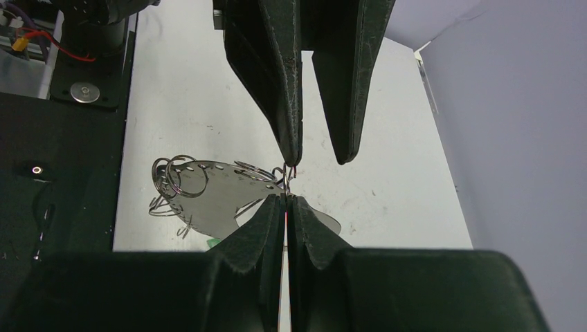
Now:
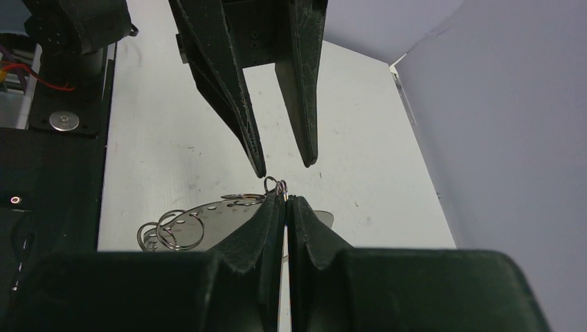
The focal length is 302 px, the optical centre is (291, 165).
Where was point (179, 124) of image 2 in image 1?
[199, 101]
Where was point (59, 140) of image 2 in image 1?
[80, 112]
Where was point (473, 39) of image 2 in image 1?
[507, 26]
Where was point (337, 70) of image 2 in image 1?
hidden
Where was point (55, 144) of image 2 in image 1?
[75, 115]
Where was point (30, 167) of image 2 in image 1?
[50, 137]
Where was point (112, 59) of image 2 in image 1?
[133, 31]
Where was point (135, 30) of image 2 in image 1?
[158, 1]
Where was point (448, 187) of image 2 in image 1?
[467, 180]
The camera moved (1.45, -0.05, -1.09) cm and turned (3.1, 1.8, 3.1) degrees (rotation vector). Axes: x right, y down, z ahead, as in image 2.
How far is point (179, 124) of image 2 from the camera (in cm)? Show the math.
In image 1: (199, 101)
Lens distortion: small
Corrected for the turn = (199, 101) rotated by (-3.1, -1.8, -3.1) degrees = (187, 123)
Shift in x = 187 - 179 = 8 px, too small to triangulate
Estimated depth ≈ 45.5 cm
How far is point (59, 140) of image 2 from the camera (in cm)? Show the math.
In image 1: (80, 112)
Lens distortion: small
Corrected for the turn = (80, 112) rotated by (-3.1, -1.8, -3.1) degrees = (65, 140)
Shift in x = 65 - 59 = 6 px, too small to triangulate
Estimated depth ≈ 35.8 cm
